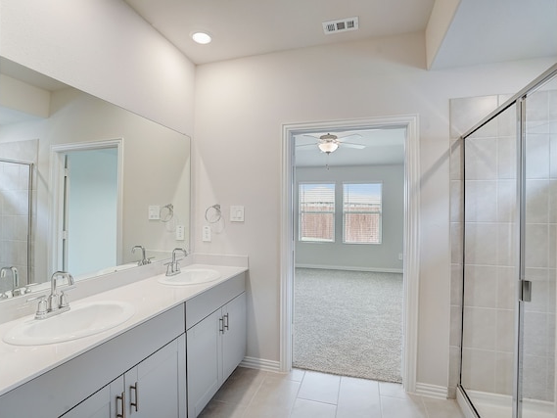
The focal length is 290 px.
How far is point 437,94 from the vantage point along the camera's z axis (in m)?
2.06

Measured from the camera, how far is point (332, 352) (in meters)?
2.68

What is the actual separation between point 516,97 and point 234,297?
2.11 m

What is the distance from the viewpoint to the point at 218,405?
193 centimetres

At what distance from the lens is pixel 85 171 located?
1686mm

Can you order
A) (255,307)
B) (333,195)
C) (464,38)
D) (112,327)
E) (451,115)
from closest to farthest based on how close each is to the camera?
1. (112,327)
2. (464,38)
3. (451,115)
4. (255,307)
5. (333,195)

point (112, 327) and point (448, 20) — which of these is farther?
point (448, 20)

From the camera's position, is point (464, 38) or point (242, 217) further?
point (242, 217)

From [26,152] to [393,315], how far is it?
3.93 metres

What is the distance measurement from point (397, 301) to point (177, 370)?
3627 mm

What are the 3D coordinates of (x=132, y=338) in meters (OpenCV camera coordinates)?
(-0.64, 0.57, 1.26)

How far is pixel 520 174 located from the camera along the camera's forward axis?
1560mm

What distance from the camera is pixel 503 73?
196 centimetres

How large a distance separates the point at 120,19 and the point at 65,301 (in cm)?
171

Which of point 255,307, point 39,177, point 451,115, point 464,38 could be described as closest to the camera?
point 39,177

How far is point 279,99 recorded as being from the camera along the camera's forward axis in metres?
2.36

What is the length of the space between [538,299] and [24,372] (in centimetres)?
219

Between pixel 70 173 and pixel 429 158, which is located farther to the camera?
pixel 429 158

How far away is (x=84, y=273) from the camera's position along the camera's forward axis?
1620 millimetres

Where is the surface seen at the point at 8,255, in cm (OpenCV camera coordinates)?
(-124, 21, 131)

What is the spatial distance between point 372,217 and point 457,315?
4.34 meters

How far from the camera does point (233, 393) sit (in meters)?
2.07

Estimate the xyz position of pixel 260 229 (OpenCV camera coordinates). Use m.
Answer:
(-0.15, 0.17, 2.40)
